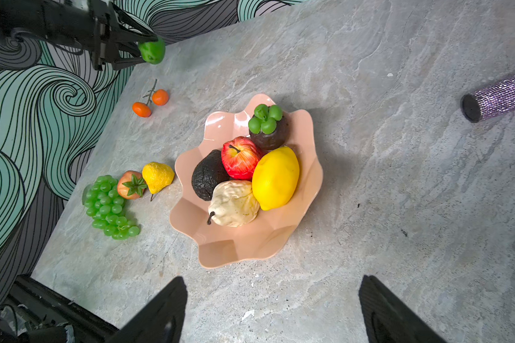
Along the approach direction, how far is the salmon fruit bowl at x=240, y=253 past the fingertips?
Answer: Something like 14 cm.
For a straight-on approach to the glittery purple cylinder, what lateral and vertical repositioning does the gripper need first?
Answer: You'd go 27 cm right and 6 cm up.
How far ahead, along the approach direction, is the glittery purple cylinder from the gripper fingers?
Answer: That'd be 18 cm.
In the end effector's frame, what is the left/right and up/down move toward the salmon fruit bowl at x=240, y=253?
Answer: Shift 4 cm left and 13 cm down.
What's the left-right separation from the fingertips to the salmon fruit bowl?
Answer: 4 cm left.
